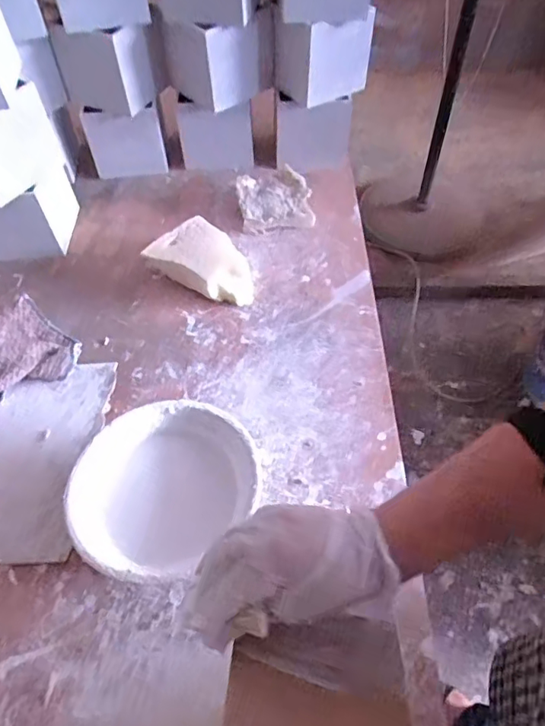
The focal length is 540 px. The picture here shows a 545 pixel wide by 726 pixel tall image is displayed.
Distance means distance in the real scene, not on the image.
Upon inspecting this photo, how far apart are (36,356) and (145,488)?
22.7 cm

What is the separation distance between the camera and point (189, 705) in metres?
0.42

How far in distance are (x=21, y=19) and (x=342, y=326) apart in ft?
2.03

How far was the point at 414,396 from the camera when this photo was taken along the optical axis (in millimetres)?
1375

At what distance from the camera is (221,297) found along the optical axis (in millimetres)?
695

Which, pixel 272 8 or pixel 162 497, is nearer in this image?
pixel 162 497

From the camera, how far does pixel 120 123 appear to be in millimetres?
843

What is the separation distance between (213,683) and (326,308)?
434mm

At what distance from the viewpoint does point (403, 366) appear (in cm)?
142.0

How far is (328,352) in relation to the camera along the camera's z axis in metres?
0.64

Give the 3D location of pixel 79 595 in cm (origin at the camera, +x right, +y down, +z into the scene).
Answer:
(-17.5, 21.1, 48.9)

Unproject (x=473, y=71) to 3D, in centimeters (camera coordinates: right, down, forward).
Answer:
(51.3, -74.4, 137.5)

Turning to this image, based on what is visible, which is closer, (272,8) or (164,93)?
(272,8)

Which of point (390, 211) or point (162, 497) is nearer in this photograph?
point (162, 497)

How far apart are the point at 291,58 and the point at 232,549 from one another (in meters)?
0.71

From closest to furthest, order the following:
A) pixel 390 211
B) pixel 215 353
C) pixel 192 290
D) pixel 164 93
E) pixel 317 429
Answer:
1. pixel 317 429
2. pixel 215 353
3. pixel 192 290
4. pixel 164 93
5. pixel 390 211

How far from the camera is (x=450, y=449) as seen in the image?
124.9 cm

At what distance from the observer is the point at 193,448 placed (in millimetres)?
541

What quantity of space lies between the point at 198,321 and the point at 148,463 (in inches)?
8.61

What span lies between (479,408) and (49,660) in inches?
43.84

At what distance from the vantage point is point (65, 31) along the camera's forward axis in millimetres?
749

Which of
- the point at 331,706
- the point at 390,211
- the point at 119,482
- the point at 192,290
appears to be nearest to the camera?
the point at 331,706

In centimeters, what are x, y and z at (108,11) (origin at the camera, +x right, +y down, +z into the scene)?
(-21.7, -46.4, 71.0)
